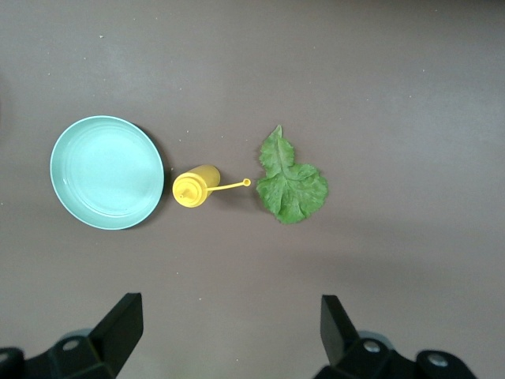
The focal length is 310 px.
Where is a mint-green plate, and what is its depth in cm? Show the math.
Location: (107, 177)
Edge pixels: (107, 116), (107, 229)
Size in the image = 229 - 116 = 113 px
Actual size: about 19.7 cm
Distance = focal length * actual size / size in the image = 310 * 19.7 / 113 = 54.0 cm
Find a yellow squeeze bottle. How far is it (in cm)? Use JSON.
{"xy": [195, 185], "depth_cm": 39.6}
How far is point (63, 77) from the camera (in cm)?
52.0
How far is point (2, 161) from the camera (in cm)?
54.9
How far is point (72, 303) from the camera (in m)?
0.60
